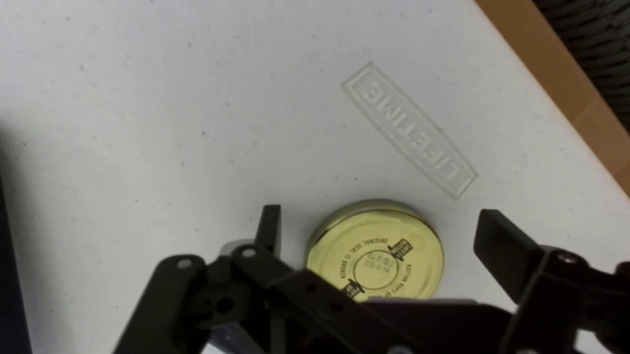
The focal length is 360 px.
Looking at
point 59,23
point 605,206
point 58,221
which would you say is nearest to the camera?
point 59,23

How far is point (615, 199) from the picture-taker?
17.7cm

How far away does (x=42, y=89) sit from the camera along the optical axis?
136mm

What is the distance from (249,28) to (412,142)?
0.267ft

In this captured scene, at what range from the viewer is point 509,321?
8.5cm

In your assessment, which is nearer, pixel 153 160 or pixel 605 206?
pixel 153 160

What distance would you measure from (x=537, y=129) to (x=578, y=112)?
0.218 ft

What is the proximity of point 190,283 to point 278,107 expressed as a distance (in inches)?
3.05

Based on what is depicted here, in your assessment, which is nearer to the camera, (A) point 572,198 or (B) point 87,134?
(B) point 87,134

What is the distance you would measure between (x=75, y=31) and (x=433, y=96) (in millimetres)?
139

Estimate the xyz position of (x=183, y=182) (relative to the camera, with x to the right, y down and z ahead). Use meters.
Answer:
(-0.056, 0.001, 0.154)

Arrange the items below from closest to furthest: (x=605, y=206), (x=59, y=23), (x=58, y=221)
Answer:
1. (x=59, y=23)
2. (x=58, y=221)
3. (x=605, y=206)

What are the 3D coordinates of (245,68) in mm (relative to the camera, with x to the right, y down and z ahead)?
(-27, -43, 140)

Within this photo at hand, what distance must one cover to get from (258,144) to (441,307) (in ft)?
0.306

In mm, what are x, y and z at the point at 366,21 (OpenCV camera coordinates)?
(20, -61, 139)

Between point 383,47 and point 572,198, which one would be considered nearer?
point 383,47

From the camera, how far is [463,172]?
16.4 cm

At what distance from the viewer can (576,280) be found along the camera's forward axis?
0.102 m

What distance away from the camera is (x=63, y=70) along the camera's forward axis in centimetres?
13.5

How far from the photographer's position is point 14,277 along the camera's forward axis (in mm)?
153

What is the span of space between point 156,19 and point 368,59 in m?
0.081

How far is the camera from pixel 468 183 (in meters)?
0.166

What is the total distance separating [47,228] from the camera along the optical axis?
156mm
